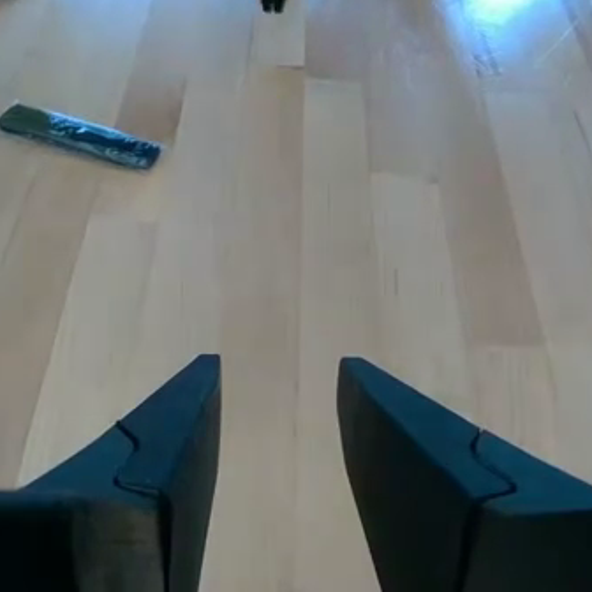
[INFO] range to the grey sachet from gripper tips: 0.35 meters.
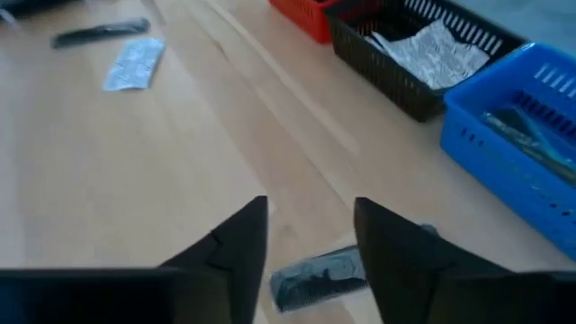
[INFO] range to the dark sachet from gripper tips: 0.12 meters.
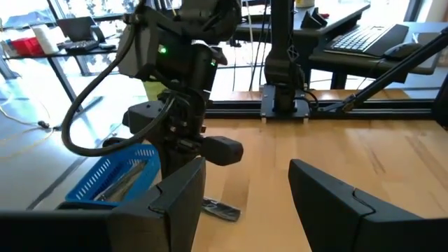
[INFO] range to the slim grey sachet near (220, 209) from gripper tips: 0.31 meters.
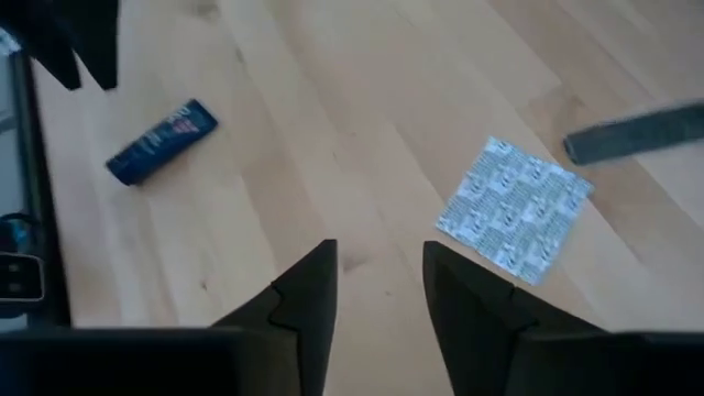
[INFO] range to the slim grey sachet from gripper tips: 0.28 meters.
